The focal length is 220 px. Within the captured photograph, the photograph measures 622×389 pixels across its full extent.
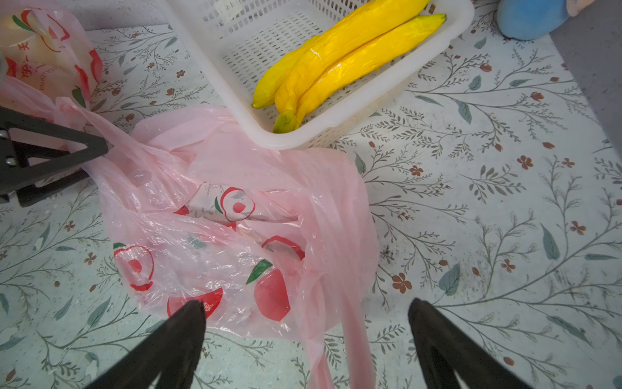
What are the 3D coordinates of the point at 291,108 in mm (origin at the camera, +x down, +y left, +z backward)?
(-91, 20, -259)

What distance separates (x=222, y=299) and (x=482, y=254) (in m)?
0.283

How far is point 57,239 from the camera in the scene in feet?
0.939

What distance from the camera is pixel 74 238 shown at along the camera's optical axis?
284mm

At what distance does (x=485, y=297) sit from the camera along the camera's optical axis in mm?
218

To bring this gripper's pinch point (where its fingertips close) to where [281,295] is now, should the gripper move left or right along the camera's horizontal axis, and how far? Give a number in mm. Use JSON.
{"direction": "left", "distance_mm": 29}

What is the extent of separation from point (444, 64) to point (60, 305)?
23.22 inches

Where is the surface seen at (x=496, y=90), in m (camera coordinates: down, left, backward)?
(-0.131, -0.265, -0.305)

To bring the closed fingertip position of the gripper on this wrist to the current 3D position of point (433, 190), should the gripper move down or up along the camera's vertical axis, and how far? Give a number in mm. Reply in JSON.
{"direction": "up", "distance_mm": 50}

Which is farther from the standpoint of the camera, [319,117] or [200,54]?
[200,54]

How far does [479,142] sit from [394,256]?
0.596ft

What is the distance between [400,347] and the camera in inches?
8.20

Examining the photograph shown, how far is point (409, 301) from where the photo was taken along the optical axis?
222mm

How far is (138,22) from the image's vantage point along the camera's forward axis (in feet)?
1.619

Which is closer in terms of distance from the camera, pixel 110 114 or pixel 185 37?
pixel 185 37

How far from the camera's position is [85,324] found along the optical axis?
24.2 cm

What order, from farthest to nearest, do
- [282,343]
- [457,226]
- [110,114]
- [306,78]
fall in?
[110,114]
[306,78]
[457,226]
[282,343]

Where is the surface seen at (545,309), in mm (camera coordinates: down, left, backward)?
(107, -228, -209)

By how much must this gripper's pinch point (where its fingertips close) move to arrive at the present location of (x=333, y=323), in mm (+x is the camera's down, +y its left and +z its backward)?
(71, -24, -118)

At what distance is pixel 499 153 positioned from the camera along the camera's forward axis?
271 mm

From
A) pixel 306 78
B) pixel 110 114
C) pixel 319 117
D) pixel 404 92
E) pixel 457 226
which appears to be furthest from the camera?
pixel 110 114

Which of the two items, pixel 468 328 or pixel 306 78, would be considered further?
pixel 306 78

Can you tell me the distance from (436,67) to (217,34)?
0.363m

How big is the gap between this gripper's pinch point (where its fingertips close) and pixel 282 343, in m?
0.157

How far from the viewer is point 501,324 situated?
20.8 cm

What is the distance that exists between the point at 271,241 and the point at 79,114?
326 millimetres

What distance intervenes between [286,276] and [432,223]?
0.568 feet
